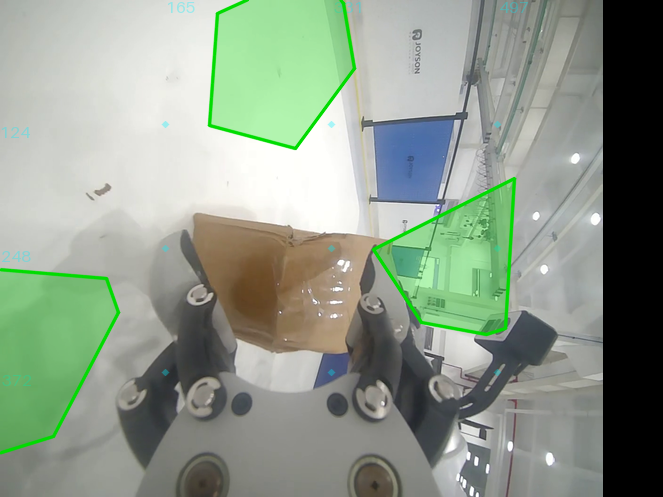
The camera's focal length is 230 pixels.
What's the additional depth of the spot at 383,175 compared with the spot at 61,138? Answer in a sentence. Seen from the camera, the spot at 383,175 lies further off than the spot at 61,138 by about 139.4 inches.
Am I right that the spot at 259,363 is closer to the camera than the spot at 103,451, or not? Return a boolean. False
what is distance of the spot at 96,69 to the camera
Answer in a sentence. The camera is separated from the spot at 96,69 by 3.9 inches.
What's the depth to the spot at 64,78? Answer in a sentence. The spot at 64,78 appears at a camera distance of 3.5 inches.
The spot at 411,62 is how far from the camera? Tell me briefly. The depth of the spot at 411,62 is 90.4 inches.
